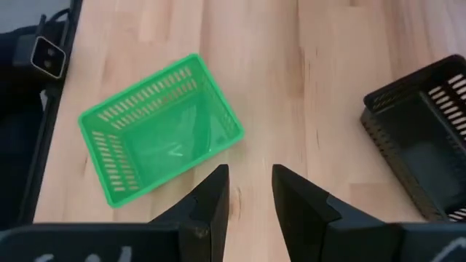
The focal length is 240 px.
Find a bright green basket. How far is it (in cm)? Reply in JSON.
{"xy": [165, 124], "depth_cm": 30.5}
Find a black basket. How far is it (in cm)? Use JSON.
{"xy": [413, 117], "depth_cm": 28.0}
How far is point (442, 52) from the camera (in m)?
0.30
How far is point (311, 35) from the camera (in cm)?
32.1
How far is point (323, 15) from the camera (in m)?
0.33
